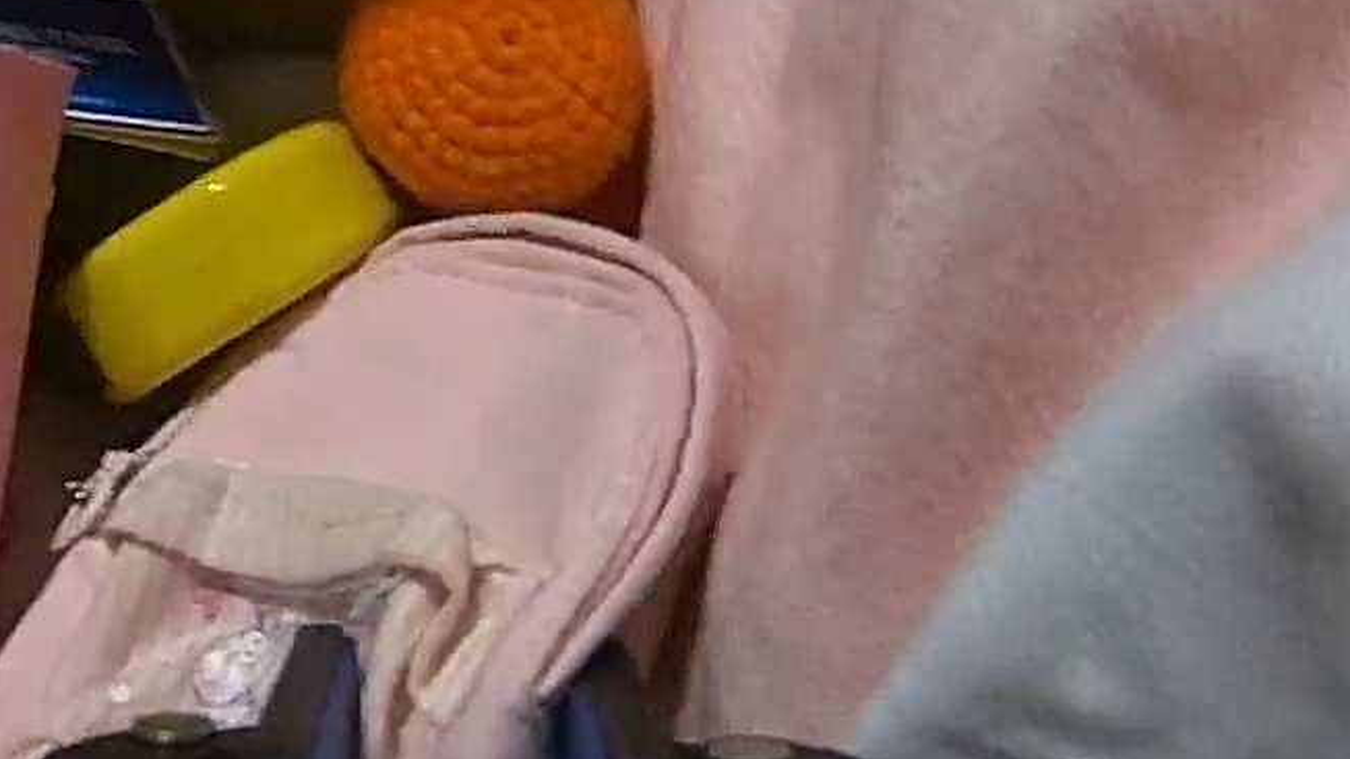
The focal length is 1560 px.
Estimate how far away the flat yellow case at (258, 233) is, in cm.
21.3
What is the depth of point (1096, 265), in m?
0.124
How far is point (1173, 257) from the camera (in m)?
0.119
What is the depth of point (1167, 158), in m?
0.120
